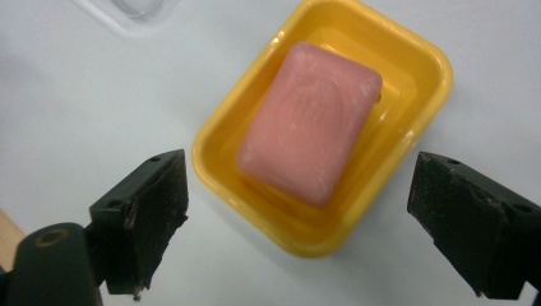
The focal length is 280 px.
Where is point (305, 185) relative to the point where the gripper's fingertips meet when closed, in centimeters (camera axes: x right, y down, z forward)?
(0.8, 0.9, 2.2)

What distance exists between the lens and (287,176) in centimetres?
13.6

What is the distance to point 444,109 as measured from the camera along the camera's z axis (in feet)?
0.572

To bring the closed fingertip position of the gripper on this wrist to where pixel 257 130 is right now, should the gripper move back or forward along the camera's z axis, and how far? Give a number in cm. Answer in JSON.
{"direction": "forward", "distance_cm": 2.8}

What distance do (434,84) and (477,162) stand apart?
0.206 ft

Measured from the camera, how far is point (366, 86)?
0.138m

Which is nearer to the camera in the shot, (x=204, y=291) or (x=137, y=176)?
(x=137, y=176)

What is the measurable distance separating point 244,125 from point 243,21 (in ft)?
0.274

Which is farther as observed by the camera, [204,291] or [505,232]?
[204,291]

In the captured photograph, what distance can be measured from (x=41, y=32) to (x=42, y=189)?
0.120 meters

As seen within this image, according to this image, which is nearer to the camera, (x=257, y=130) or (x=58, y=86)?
(x=257, y=130)

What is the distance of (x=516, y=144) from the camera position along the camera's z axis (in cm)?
16.8

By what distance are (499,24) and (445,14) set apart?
33 mm

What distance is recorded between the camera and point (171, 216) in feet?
0.280

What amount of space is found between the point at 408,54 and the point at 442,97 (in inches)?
1.21

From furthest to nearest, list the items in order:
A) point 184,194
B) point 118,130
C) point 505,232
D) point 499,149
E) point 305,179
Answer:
1. point 118,130
2. point 499,149
3. point 305,179
4. point 184,194
5. point 505,232

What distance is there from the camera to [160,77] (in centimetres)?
19.6

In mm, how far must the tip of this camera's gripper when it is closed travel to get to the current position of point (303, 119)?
36

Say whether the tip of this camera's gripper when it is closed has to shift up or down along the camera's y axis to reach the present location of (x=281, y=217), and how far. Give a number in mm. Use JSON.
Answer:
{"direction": "down", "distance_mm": 28}

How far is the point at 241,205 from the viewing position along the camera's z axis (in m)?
0.142

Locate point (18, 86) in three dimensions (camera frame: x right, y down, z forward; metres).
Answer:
(-0.187, -0.050, 0.205)

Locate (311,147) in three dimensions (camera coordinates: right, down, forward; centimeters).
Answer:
(2.0, -0.3, 13.6)

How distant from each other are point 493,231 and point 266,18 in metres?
0.181

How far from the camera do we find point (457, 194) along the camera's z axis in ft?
0.246

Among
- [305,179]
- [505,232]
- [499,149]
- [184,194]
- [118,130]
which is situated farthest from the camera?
[118,130]

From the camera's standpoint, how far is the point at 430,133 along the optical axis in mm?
173

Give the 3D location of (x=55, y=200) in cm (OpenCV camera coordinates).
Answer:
(-14.8, 3.3, 19.0)
